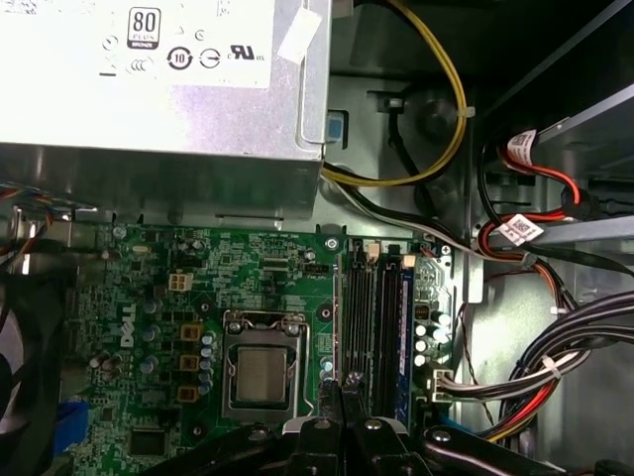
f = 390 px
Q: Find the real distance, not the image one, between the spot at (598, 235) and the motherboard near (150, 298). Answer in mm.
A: 231 millimetres.
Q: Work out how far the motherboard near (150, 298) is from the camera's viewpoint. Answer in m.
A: 0.241 metres.
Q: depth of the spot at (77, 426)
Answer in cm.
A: 22.8 centimetres.
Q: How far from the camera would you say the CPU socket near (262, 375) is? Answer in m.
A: 0.236 metres.
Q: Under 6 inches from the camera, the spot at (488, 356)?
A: No.
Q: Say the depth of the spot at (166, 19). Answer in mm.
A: 107 millimetres.
